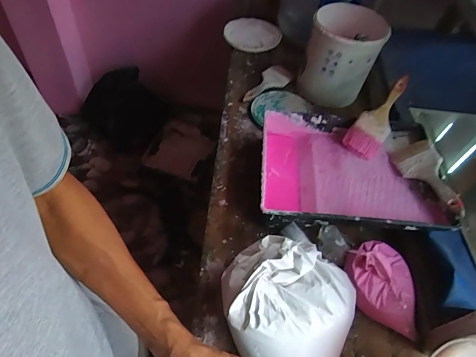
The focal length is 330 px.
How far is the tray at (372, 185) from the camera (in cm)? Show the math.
Edge pixels: (260, 200), (453, 218)
Physical size ≈ 41.2 cm
Size in the image = √((453 - 260)² + (218 - 200)²) = 194 px
Depth = focal length · physical size / size in the image = 330 · 41.2 / 194 = 70.1 cm
